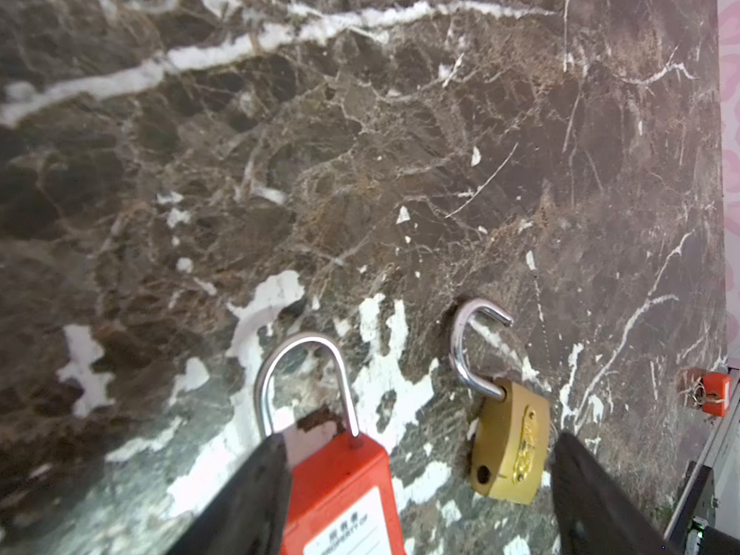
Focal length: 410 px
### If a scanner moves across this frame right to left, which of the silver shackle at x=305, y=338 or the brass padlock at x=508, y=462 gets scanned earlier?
the brass padlock

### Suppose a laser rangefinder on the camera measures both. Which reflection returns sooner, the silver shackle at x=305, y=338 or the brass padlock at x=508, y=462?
the silver shackle

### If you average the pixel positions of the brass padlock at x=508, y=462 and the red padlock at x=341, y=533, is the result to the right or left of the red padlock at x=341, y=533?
right

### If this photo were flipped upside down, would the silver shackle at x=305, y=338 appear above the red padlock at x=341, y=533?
no

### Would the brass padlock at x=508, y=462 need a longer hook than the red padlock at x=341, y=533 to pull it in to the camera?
yes

